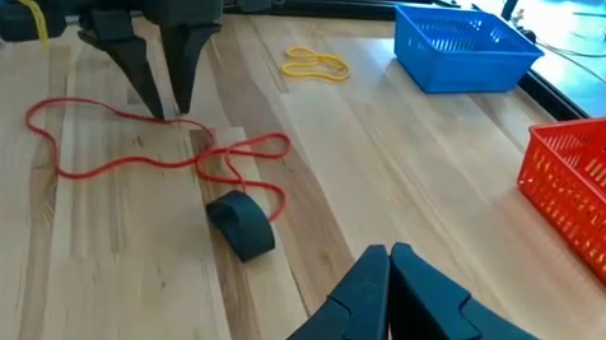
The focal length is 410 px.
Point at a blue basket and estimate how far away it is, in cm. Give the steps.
Location: (462, 52)
Edge pixels: (395, 48), (542, 55)
Span in the image = √((542 - 395)² + (55 - 48)²) = 147 px
Real span ≈ 16.5 cm
Depth = focal length · real span / span in the image = 410 · 16.5 / 147 = 46.0 cm
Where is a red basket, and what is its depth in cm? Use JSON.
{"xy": [578, 152], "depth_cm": 39.9}
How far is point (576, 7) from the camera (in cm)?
411.3
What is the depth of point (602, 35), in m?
3.671
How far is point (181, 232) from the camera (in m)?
0.266
